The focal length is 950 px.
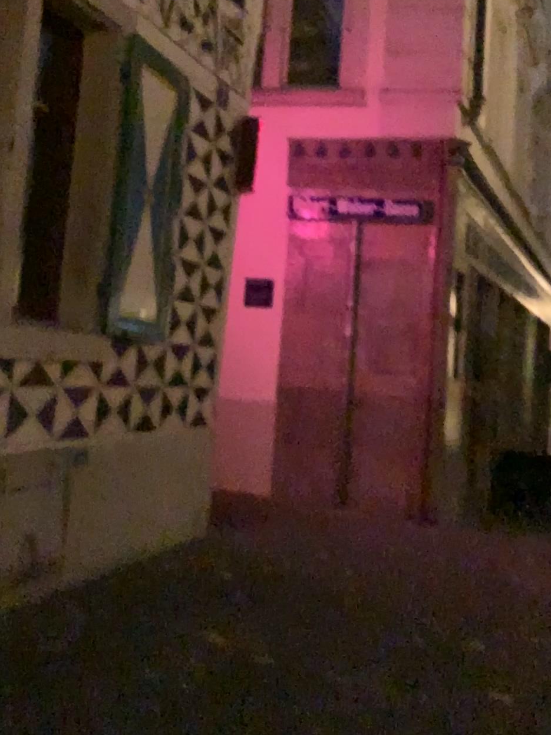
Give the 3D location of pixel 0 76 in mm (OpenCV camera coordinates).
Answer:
(-1234, -1302, 4104)

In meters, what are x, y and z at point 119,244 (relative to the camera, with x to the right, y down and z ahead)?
(-0.81, -0.64, 4.86)

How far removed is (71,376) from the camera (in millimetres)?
4691

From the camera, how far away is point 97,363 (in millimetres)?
4945

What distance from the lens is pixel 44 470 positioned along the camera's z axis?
4558mm

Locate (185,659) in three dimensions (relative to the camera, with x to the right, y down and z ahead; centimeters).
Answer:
(-36, 117, 391)

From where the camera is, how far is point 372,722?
3.54 meters

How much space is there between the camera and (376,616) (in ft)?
16.4

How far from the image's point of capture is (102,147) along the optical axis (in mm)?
4797

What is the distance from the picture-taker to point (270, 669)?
3917 millimetres

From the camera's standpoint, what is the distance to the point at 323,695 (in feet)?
12.1

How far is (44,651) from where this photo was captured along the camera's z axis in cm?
382
